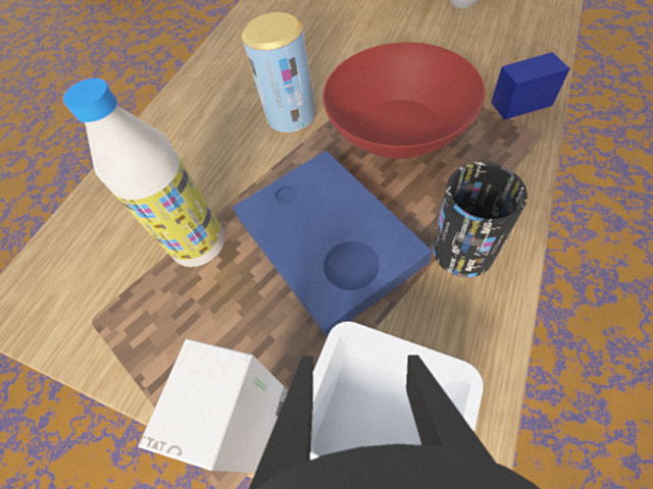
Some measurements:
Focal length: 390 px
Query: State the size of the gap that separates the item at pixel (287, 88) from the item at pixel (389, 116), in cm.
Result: 2 cm
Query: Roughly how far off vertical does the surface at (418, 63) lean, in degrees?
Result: 31°
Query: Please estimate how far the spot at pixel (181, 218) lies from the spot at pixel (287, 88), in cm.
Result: 20 cm
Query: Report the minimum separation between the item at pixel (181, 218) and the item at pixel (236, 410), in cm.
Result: 16 cm
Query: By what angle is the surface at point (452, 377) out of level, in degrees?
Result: 90°
